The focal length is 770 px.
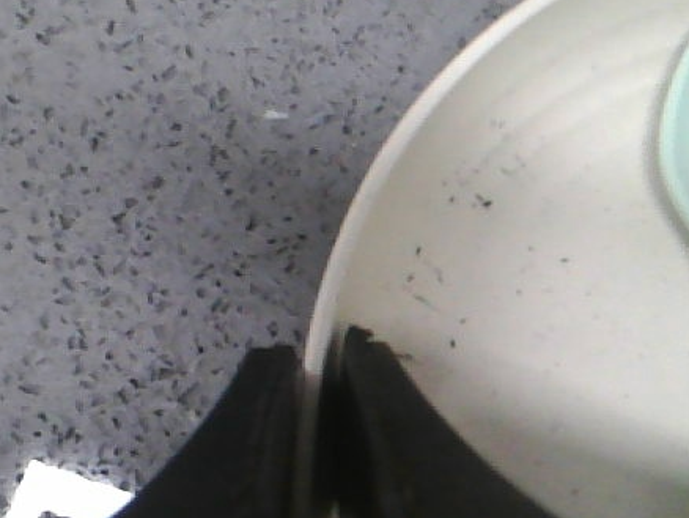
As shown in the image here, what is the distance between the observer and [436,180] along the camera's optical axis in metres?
0.15

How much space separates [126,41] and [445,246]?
78mm

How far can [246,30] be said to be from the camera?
6.24 inches

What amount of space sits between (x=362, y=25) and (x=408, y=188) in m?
0.04

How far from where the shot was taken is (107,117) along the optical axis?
15.4 cm

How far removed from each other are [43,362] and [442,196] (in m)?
0.08

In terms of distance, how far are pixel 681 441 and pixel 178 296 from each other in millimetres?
99

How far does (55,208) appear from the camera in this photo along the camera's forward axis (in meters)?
0.15

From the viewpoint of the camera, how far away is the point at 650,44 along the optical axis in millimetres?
150

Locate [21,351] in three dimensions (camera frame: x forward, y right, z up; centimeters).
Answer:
(14.6, -6.1, -1.8)

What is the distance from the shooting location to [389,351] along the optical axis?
0.12m

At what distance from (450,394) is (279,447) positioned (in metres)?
0.06

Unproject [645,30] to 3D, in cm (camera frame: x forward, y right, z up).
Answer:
(14.8, 5.7, 4.3)

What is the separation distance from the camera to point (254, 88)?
15.6 centimetres

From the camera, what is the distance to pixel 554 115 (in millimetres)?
151

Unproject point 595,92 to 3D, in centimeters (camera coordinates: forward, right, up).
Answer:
(15.2, 4.9, 3.3)

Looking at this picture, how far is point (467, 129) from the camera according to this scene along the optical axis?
0.15 meters
